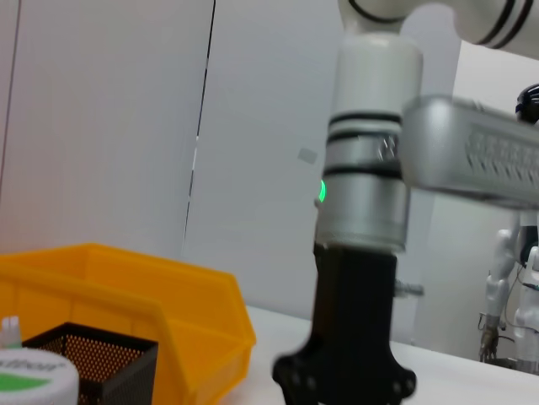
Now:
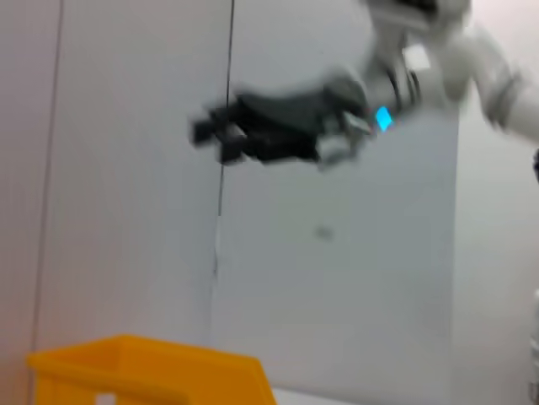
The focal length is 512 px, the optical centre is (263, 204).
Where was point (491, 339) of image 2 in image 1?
[450, 272]
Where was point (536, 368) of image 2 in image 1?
[489, 301]
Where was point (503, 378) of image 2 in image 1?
[457, 308]
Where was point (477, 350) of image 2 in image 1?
[435, 281]
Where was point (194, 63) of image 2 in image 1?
out of view
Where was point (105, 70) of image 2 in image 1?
out of view
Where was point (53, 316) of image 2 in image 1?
[15, 218]
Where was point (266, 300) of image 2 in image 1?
[241, 219]
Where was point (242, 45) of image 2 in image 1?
out of view
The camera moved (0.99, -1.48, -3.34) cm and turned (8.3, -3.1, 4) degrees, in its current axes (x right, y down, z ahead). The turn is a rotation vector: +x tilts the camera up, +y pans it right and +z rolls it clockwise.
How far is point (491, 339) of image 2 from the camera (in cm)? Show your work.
Match in image 1: (450, 272)
Lens distortion: small
Corrected for the turn = (450, 272) rotated by (-8.3, 3.1, -4) degrees = (495, 337)
Parallax in x = 495 − 491 = 4 px, too small to triangulate
Depth ≈ 247.3 cm
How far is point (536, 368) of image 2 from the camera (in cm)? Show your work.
Match in image 1: (489, 301)
Lens distortion: small
Corrected for the turn = (489, 301) rotated by (-8.3, 3.1, -4) degrees = (542, 366)
Parallax in x = 542 − 536 = 6 px, too small to triangulate
Depth ≈ 218.5 cm
